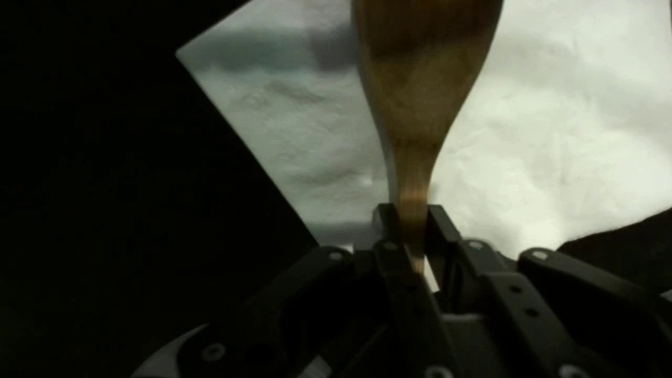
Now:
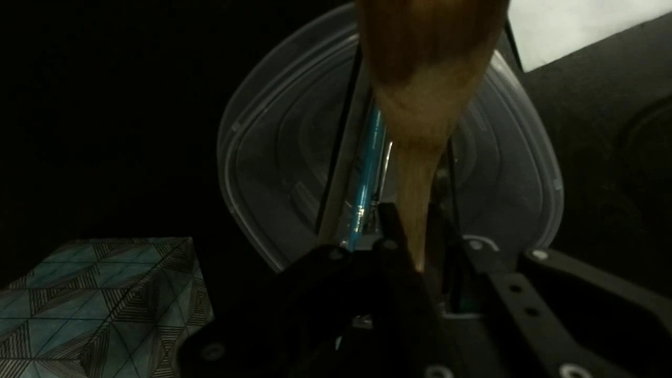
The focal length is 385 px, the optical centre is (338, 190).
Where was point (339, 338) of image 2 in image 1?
on the gripper
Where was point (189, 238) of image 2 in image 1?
out of view
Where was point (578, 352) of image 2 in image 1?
on the gripper
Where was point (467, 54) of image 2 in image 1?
moved
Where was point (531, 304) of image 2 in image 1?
on the gripper
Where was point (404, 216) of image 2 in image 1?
on the gripper
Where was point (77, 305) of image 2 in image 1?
out of view
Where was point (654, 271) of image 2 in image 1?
out of view
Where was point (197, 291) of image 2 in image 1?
out of view
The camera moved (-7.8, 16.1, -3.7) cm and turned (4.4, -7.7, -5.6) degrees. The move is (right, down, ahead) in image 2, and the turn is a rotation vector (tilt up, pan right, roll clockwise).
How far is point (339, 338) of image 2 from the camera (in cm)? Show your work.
In image 1: it moves with the camera, so can't triangulate
Depth by eye ≈ 12.0 cm
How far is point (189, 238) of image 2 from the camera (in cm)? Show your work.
In image 1: out of view, so can't triangulate
Depth by eye ≈ 32.3 cm
